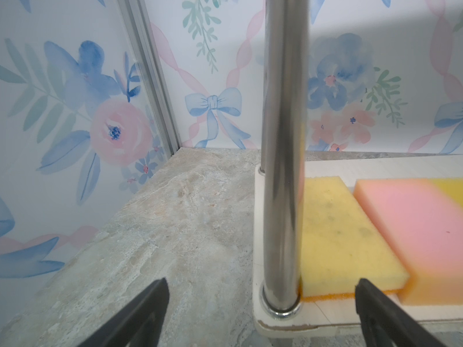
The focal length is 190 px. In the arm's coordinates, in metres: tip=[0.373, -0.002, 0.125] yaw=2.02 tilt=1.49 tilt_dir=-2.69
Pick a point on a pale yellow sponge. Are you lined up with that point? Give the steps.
Pale yellow sponge: at (347, 252)
Spot straight below the gripper: below the image
Offset right in the image ~ 0.061 m
Offset up in the image ~ 0.037 m
Image right, in the arm's axes = (cos(yaw), sin(yaw)) = (cos(2.02), sin(2.02)) = (-0.434, 0.901)
Image up, in the arm's axes = (-sin(yaw), cos(yaw)) = (-0.901, -0.434)
Move = offset right * image right + offset up * image up = 0.061 * (-0.434, 0.901) + 0.037 * (-0.901, -0.434) = (-0.060, 0.039) m
Goal = tip + move = (0.373, -0.002) + (-0.060, 0.039) = (0.313, 0.037) m
Distance to move = sqrt((-0.060)**2 + 0.039**2) = 0.072 m
Lined up (within 0.02 m)? 0.072 >= 0.02, so no
